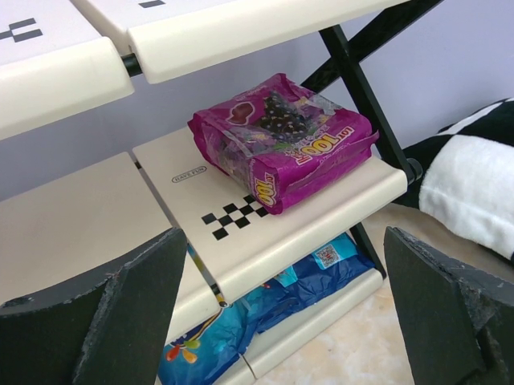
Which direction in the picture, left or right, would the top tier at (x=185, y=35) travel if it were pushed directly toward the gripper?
Right.

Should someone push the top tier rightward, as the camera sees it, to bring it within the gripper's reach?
Yes.

